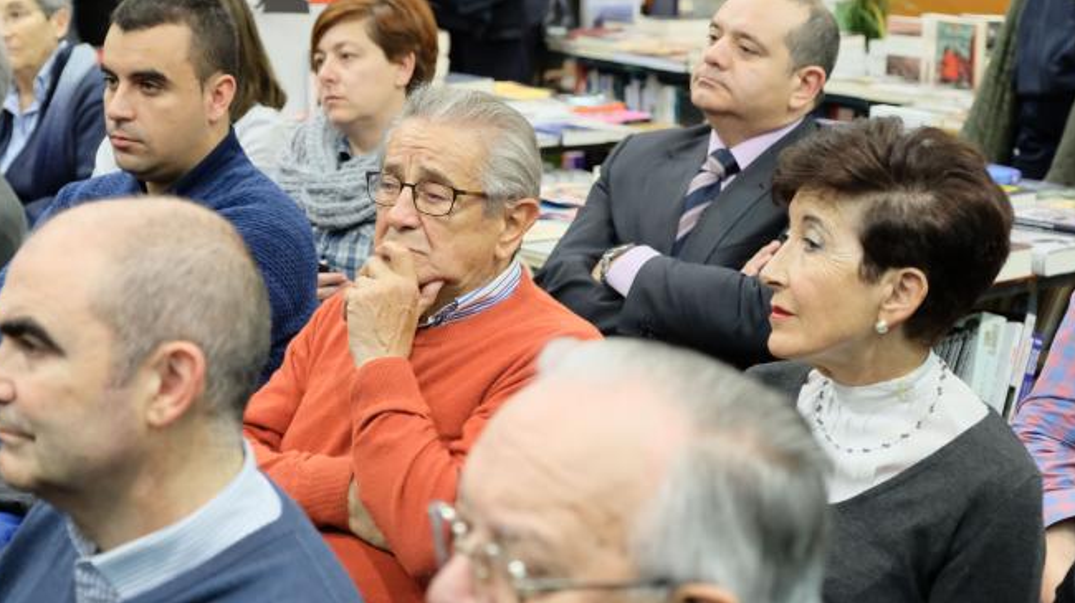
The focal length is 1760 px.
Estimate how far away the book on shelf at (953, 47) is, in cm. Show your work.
Endpoints: (950, 16), (950, 86)
Physical span ≈ 24.6 cm
Span in the image = 86 − 16 = 70 px
Depth = focal length × physical span ÷ span in the image = 1760 × 24.6 ÷ 70 = 618.5 cm
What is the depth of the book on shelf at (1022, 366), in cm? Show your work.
Endpoints: (1036, 316), (1011, 418)
Physical span ≈ 22.1 cm
Span in the image = √((1036 − 1011)² + (418 − 316)²) = 105 px
Depth = focal length × physical span ÷ span in the image = 1760 × 22.1 ÷ 105 = 370.4 cm
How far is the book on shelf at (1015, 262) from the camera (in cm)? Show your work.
Endpoints: (1013, 242), (1013, 281)
Physical span ≈ 8.2 cm
Span in the image = 281 − 242 = 39 px
Depth = focal length × physical span ÷ span in the image = 1760 × 8.2 ÷ 39 = 370.1 cm
